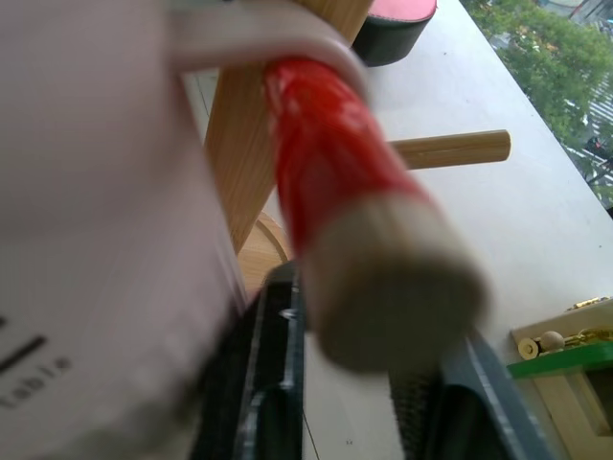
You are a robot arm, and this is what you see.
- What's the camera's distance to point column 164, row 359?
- Point column 164, row 359 has a depth from the camera of 0.063 m.
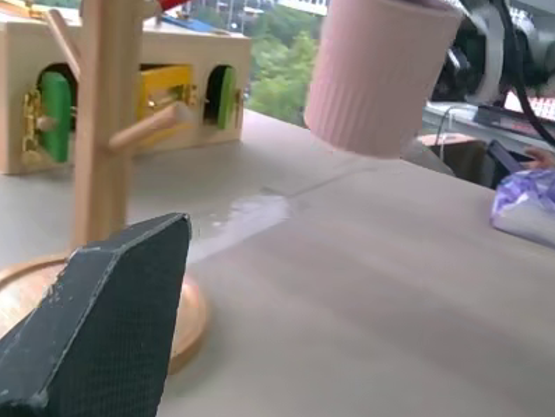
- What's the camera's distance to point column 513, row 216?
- Point column 513, row 216 has a depth from the camera of 0.588 m.
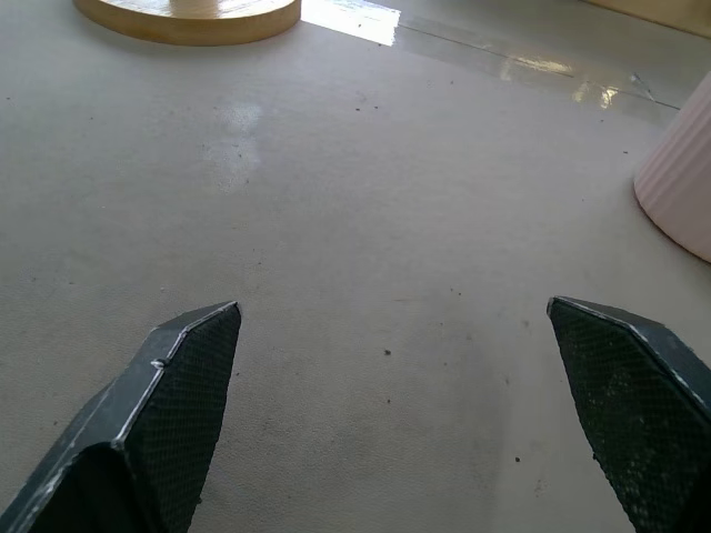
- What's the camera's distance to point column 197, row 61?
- Point column 197, row 61 has a depth from the camera of 0.210 m.
